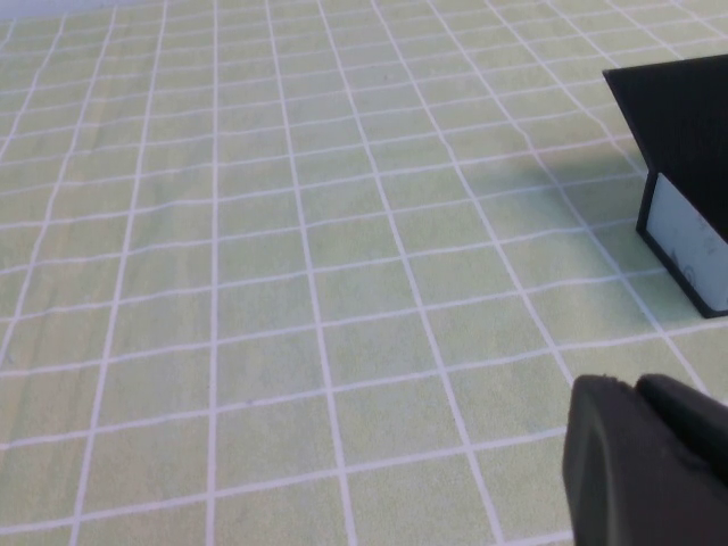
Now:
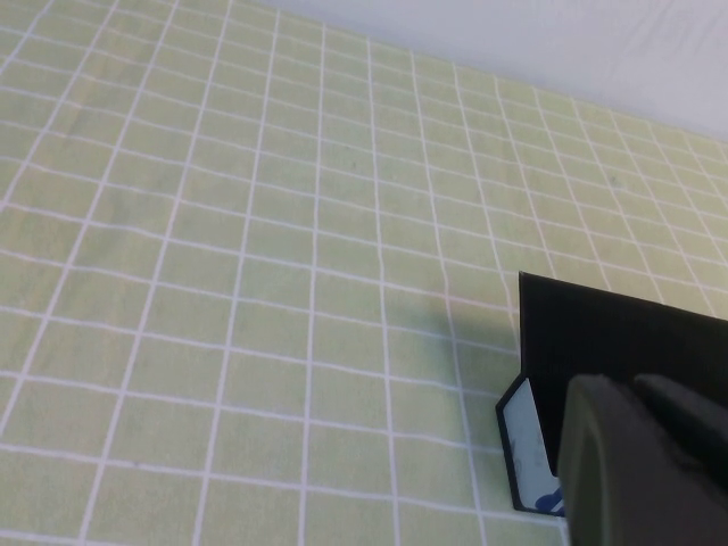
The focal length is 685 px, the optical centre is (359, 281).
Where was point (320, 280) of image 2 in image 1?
[386, 182]
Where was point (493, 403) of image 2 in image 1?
[631, 227]
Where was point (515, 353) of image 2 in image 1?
[636, 174]
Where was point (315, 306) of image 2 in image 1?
[390, 206]
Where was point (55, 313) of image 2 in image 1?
[123, 296]
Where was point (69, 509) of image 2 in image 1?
[190, 465]
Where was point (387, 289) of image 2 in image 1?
[463, 166]
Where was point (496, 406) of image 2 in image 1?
[636, 229]
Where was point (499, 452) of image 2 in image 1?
[661, 270]
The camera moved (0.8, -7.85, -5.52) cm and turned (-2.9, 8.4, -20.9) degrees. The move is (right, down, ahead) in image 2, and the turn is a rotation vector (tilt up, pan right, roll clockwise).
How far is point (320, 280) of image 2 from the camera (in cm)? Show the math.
Match in image 1: (386, 182)
Lens distortion: small
With the camera's turn undone = (386, 182) rotated by (2.9, -8.4, 20.9) degrees = (328, 145)
Disparity in y = 145 - 280 = -135 px
Pixels from centre = 145 - 281 = -136 px
Depth = (focal length * move down - pixels from centre * move ahead) / disparity = (685 * (-7.85) - (-136) * (-5.52)) / (-135) = (-5377.25 - 750.72) / (-135) = -6127.97 / (-135) = 45.4 cm
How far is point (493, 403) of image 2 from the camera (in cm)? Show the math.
Match in image 1: (631, 227)
Lens distortion: small
With the camera's turn undone = (631, 227) rotated by (2.9, -8.4, 20.9) degrees = (530, 275)
Disparity in y = 275 - 403 = -128 px
Pixels from centre = 275 - 281 = -6 px
Depth = (focal length * move down - pixels from centre * move ahead) / disparity = (685 * (-7.85) - (-6) * (-5.52)) / (-128) = (-5377.25 - 33.12) / (-128) = -5410.37 / (-128) = 42.3 cm
